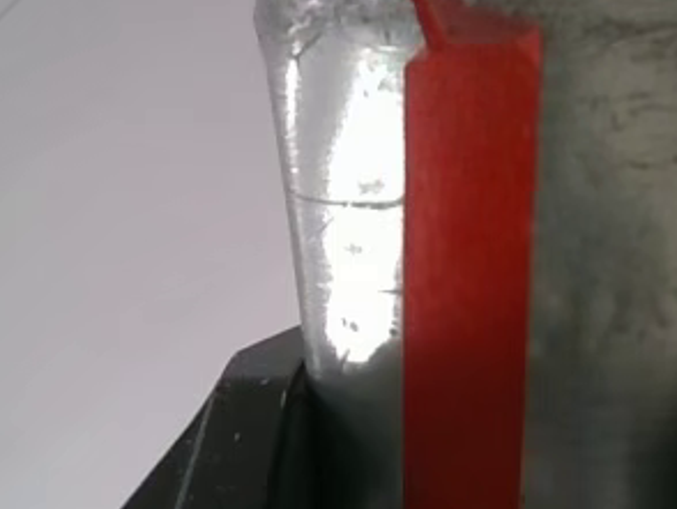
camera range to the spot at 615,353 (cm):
6.8
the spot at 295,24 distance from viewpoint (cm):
7.1
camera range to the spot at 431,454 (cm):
7.0
